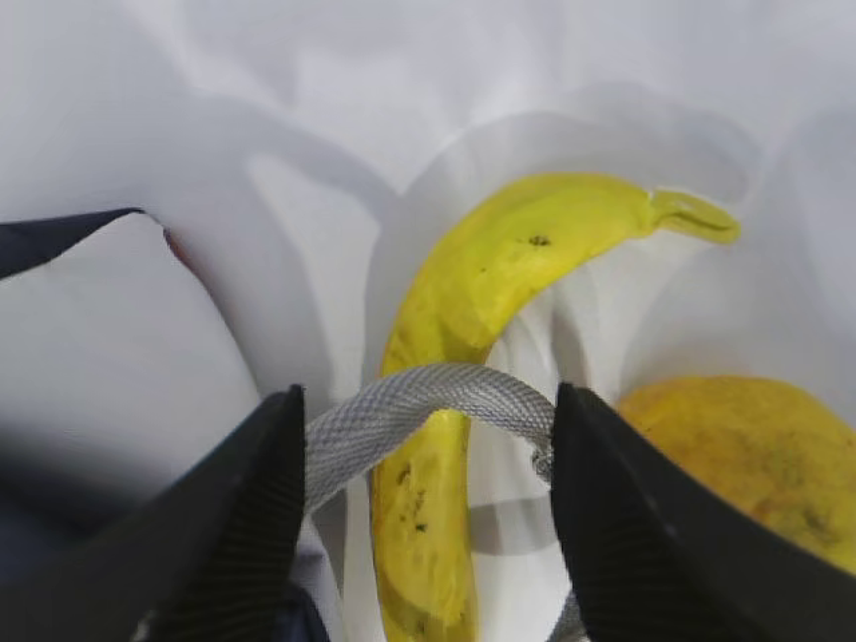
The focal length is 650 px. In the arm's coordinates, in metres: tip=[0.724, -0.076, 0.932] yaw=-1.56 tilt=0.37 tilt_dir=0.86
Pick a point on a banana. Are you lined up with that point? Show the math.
Banana: at (462, 308)
Going straight down, the gripper lands at: (483, 348)
Gap right in the picture ~ -0.007 m
Gap up in the picture ~ 0.011 m
Picture right, in the arm's axes = (cos(yaw), sin(yaw)) = (cos(-1.56), sin(-1.56)) = (0.011, -1.000)
Picture up, in the arm's axes = (-sin(yaw), cos(yaw)) = (1.000, 0.011)
Move = gap right * picture right + gap up * picture up = -0.007 * (0.011, -1.000) + 0.011 * (1.000, 0.011) = (0.011, 0.007) m
Goal = tip + move = (0.724, -0.076) + (0.011, 0.007) = (0.735, -0.069) m
Distance to move = sqrt(0.011**2 + 0.007**2) = 0.013 m
Lined up (within 0.02 m)? 0.013 < 0.02, so yes
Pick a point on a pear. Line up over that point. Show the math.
Pear: at (749, 456)
Going straight down, the gripper lands at: (483, 348)
Gap right in the picture ~ 0.068 m
Gap up in the picture ~ -0.022 m
Picture right, in the arm's axes = (cos(yaw), sin(yaw)) = (cos(-1.56), sin(-1.56)) = (0.011, -1.000)
Picture up, in the arm's axes = (-sin(yaw), cos(yaw)) = (1.000, 0.011)
Move = gap right * picture right + gap up * picture up = 0.068 * (0.011, -1.000) + (-0.022) * (1.000, 0.011) = (-0.021, -0.068) m
Goal = tip + move = (0.724, -0.076) + (-0.021, -0.068) = (0.703, -0.144) m
Distance to move = sqrt((-0.021)**2 + (-0.068)**2) = 0.071 m
Already lined up (within 0.02 m)? 0.071 >= 0.02, so no
